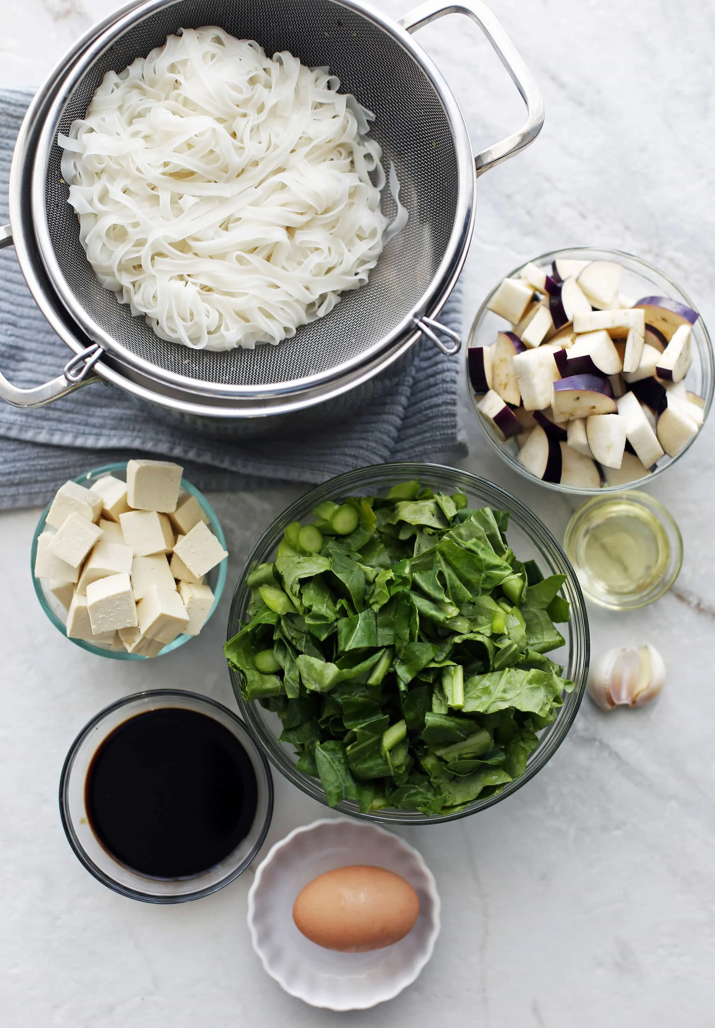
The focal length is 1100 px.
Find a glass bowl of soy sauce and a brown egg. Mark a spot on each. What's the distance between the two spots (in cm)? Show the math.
Glass bowl of soy sauce: pixel (164, 796), depth: about 52.5 cm
Brown egg: pixel (357, 909), depth: about 49.4 cm
Difference in the image plane: about 10.1 cm
Depth difference = 52.5 - 49.4 = 3.1 cm
Distance = sqrt(difference in the image plane^2 + depth difference^2) = sqrt(10.1^2 + 3.1^2) = 10.6 cm
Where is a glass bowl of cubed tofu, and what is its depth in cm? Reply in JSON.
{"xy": [129, 560], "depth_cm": 48.9}
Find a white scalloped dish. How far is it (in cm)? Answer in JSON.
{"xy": [330, 964], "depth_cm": 52.4}
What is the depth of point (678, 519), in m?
0.549
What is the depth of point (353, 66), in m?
0.478
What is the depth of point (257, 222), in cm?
46.1
